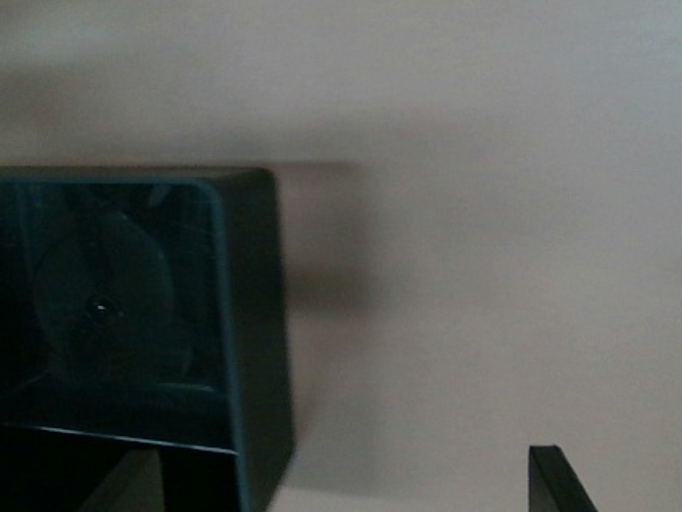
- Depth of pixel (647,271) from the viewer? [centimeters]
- About 37.2cm.
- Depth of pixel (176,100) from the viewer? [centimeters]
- About 43.8cm.
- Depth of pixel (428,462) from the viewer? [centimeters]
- About 45.6cm.
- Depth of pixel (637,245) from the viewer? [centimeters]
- About 37.0cm.
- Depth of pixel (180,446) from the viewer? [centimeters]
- About 50.5cm.
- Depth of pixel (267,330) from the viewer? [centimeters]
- About 40.2cm.
